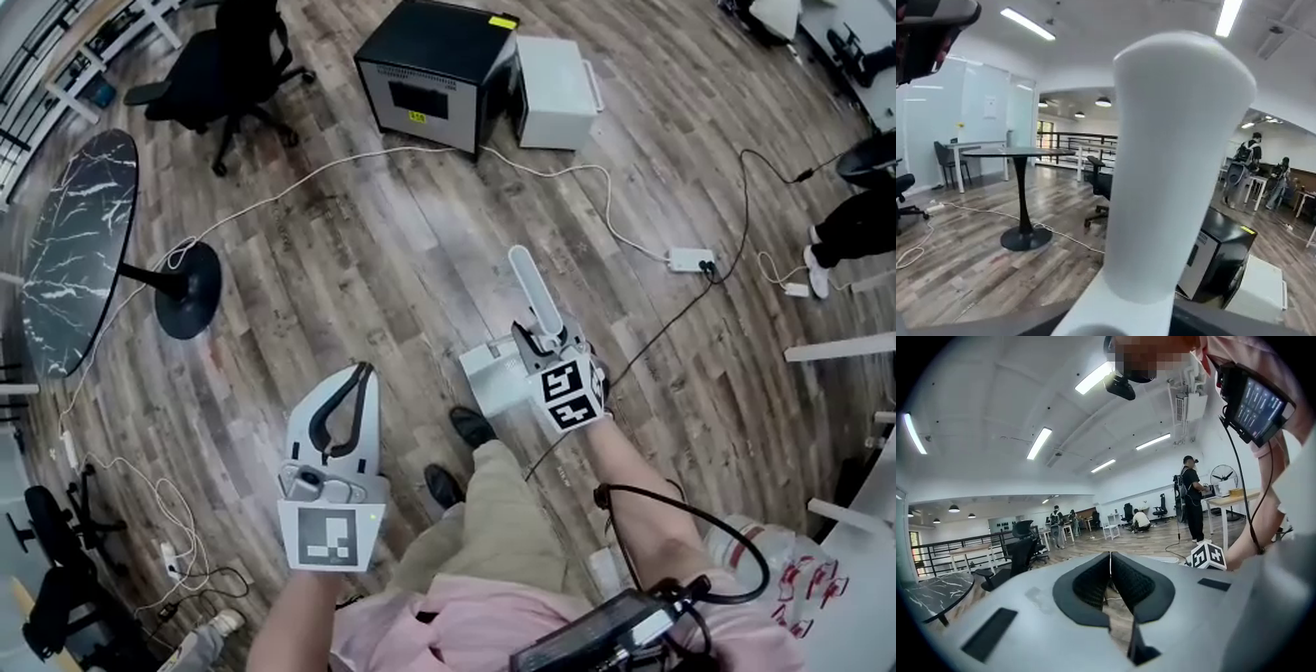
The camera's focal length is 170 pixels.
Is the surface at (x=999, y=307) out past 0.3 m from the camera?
Yes.
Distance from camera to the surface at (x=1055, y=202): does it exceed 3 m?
No.
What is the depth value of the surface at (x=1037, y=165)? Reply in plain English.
The depth is 4.74 m.
